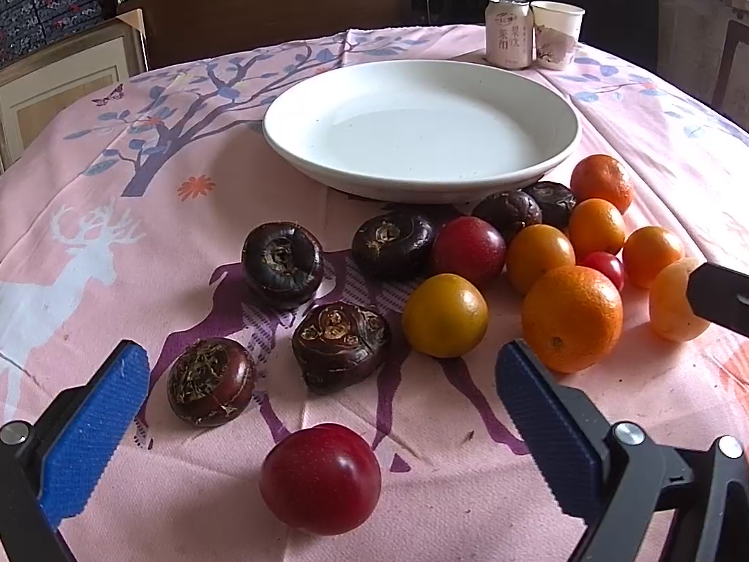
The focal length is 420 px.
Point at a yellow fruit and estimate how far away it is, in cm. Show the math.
Location: (446, 316)
Edge pixels: (445, 273), (445, 357)
Size in the image = 357 - 273 = 84 px
True size: about 3.6 cm
Depth = focal length * true size / size in the image = 420 * 3.6 / 84 = 18.0 cm
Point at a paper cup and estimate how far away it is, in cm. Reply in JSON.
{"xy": [556, 19], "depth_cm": 41.9}
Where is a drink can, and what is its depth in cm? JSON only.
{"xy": [506, 16], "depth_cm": 44.2}
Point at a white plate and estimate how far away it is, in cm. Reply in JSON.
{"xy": [381, 130], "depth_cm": 35.7}
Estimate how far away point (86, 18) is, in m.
1.13
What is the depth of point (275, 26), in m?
1.16
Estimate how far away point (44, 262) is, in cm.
26.8
